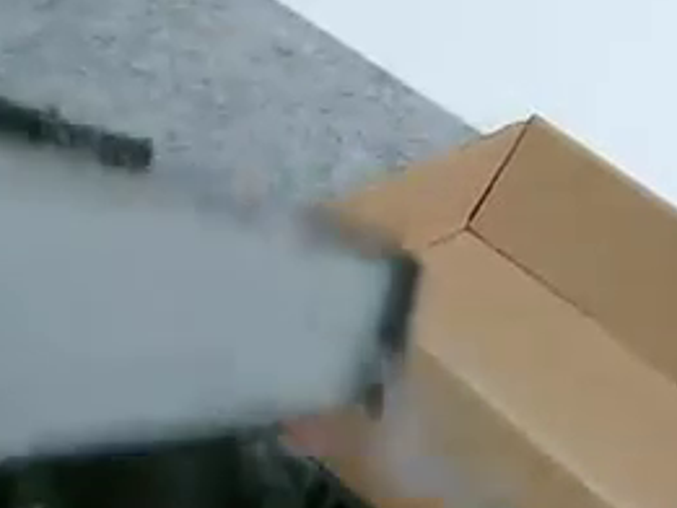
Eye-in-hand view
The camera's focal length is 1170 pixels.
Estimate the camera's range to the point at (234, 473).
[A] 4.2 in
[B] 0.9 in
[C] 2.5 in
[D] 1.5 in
A

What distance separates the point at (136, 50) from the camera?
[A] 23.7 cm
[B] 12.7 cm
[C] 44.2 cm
C

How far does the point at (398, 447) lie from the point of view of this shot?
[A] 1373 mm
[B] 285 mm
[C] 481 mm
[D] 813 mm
B

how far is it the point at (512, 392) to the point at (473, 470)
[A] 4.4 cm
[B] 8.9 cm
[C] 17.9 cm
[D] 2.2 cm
B

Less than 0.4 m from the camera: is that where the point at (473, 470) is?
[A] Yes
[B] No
A

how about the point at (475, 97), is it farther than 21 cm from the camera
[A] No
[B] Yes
B

